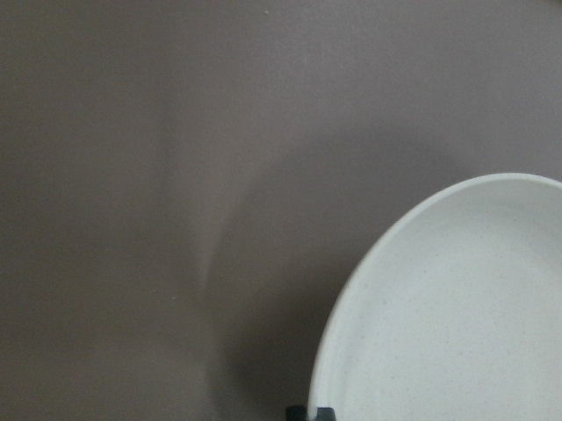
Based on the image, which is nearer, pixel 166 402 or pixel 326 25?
pixel 166 402

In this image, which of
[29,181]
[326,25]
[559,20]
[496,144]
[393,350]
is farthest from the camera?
[559,20]

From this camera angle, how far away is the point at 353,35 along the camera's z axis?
0.224 meters

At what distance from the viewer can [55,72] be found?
17.4 cm

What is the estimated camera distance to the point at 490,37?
0.260 meters

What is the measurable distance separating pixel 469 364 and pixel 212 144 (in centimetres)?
16.6

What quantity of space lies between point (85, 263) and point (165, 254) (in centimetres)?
3.3

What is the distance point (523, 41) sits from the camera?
270 mm

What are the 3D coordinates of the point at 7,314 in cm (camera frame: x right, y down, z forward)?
(-11.2, 4.1, 16.6)

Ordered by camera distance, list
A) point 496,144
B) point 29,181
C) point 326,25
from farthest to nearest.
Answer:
point 496,144, point 326,25, point 29,181

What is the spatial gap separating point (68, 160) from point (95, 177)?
13 mm

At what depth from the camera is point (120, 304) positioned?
180 mm

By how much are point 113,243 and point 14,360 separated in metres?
0.061

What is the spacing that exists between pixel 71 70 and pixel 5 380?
0.433 ft

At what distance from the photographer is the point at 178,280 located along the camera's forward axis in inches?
7.40

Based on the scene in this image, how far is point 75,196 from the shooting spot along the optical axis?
6.87 inches

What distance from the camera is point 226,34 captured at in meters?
0.199

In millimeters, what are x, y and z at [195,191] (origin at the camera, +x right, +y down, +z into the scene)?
(-40, -10, 192)

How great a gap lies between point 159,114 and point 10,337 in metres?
0.112

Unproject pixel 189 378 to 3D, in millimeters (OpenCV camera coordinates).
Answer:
(-42, 76, 188)

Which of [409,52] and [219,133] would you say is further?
[409,52]

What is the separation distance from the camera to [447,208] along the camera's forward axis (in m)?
0.184

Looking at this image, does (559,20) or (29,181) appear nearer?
(29,181)
